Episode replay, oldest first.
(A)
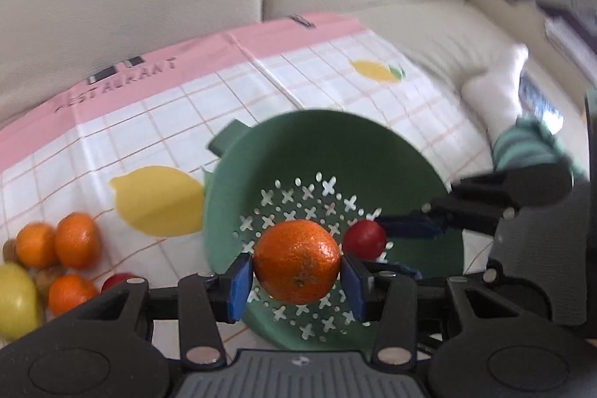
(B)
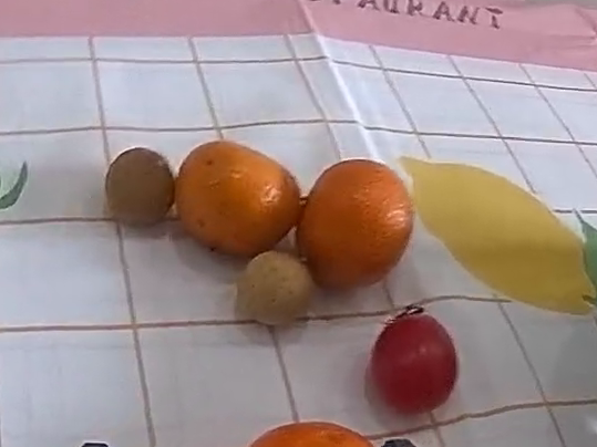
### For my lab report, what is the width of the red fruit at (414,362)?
3.2 centimetres

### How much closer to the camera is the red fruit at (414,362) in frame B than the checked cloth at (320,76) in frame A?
13.9 centimetres

